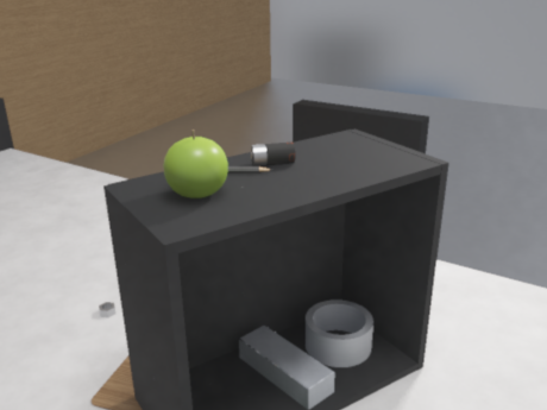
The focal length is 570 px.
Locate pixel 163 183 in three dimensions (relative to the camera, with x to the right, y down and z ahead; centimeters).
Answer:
(-12.4, -2.4, 64.3)

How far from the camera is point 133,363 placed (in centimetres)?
72.2

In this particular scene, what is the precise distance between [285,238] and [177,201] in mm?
257

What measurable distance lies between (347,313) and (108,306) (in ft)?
1.31

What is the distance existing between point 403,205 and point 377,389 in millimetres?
252

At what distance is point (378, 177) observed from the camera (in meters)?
0.65

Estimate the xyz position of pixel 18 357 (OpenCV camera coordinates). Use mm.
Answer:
(-384, 230, 849)

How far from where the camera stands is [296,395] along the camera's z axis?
2.419 ft

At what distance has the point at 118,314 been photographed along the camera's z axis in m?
0.95

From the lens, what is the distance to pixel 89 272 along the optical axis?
1072 millimetres

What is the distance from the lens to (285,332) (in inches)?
34.54

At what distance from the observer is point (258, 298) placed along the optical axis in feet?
2.72

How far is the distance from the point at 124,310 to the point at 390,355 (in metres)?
0.39

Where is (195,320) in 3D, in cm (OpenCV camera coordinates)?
(-10.7, 15.8, 77.8)

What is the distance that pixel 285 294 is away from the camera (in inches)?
33.78

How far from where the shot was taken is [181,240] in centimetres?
51.7
